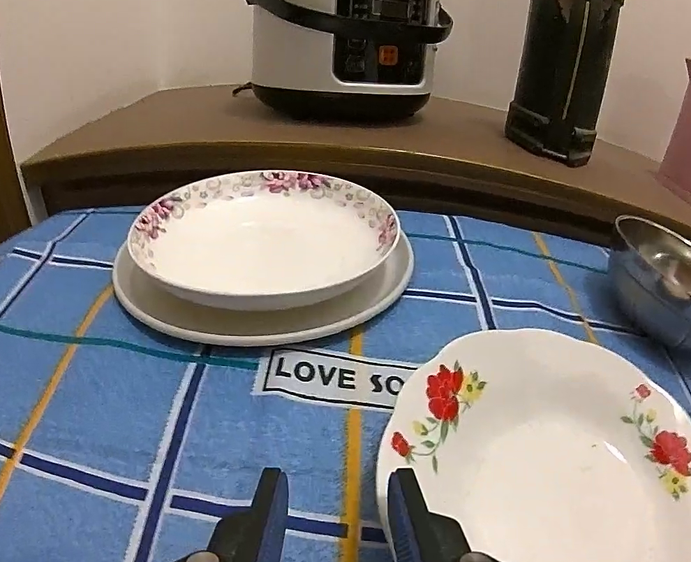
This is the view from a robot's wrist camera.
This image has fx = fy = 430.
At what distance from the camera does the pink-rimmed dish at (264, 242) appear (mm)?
295 mm

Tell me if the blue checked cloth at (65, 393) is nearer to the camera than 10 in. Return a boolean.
true

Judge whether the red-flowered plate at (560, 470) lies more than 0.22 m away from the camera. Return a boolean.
false

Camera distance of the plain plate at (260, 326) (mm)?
217 mm

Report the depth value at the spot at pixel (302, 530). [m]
0.138 m

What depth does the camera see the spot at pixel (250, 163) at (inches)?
14.9 in

